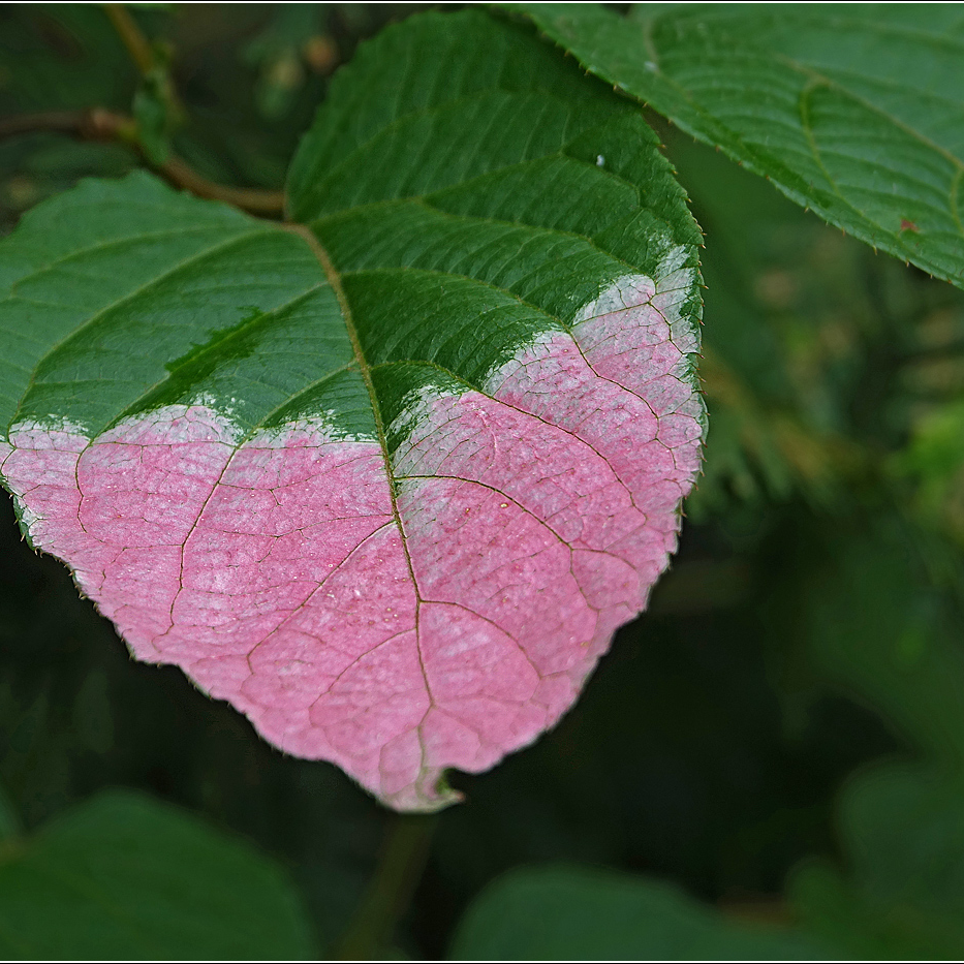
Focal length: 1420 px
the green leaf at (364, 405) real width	8.6 centimetres
